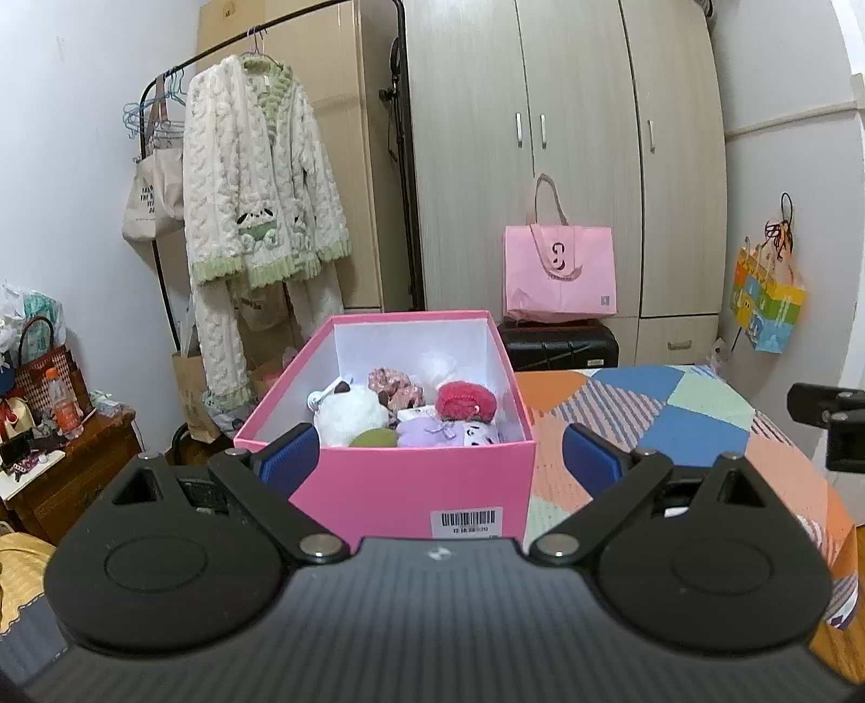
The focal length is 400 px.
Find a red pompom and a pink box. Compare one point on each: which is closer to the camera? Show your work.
Red pompom: at (460, 401), depth ~ 38.6 cm
Pink box: at (361, 494), depth ~ 25.1 cm
Depths: 25.1 < 38.6
Closer: pink box
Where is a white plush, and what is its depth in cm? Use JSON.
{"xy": [344, 416], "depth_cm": 36.6}
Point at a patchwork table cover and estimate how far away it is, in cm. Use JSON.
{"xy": [680, 411], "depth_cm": 43.2}
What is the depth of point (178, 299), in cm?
130.5
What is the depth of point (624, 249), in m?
1.144
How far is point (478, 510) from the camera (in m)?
0.253
